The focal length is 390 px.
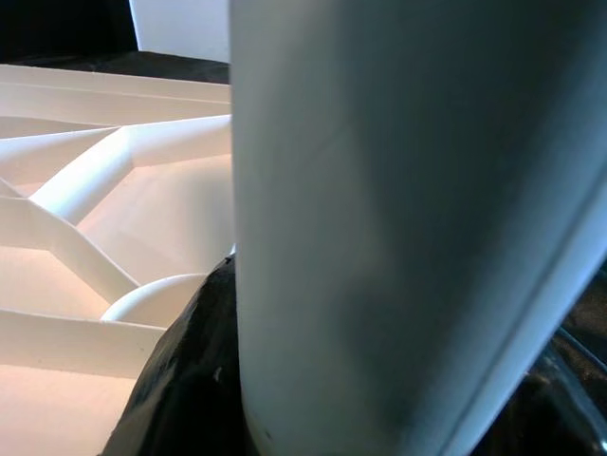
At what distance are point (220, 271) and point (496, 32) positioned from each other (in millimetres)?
58

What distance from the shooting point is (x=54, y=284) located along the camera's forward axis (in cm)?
16.3

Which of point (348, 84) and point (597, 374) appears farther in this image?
point (597, 374)

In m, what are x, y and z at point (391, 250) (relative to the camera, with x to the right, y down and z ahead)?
(0.011, 0.003, 0.049)

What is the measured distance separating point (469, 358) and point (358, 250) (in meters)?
0.02

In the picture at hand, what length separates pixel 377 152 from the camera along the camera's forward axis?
0.05 meters

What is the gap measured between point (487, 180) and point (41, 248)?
207 millimetres

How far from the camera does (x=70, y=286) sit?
0.532 ft

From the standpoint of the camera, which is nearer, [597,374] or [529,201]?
[529,201]

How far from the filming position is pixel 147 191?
0.24 meters

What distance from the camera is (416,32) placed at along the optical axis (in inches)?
1.59

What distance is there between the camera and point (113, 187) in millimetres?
239

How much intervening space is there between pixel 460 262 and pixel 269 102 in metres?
0.03

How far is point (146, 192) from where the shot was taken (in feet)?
0.79

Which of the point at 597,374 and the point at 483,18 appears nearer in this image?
the point at 483,18

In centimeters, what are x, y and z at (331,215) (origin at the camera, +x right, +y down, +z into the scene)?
(0.4, -0.1, 5.0)

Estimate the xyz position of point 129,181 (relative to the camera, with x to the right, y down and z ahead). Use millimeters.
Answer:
(-114, -28, 250)

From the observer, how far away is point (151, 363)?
6.4cm

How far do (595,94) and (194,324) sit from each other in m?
0.06

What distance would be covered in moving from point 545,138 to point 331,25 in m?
0.03

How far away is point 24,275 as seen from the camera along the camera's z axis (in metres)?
0.17
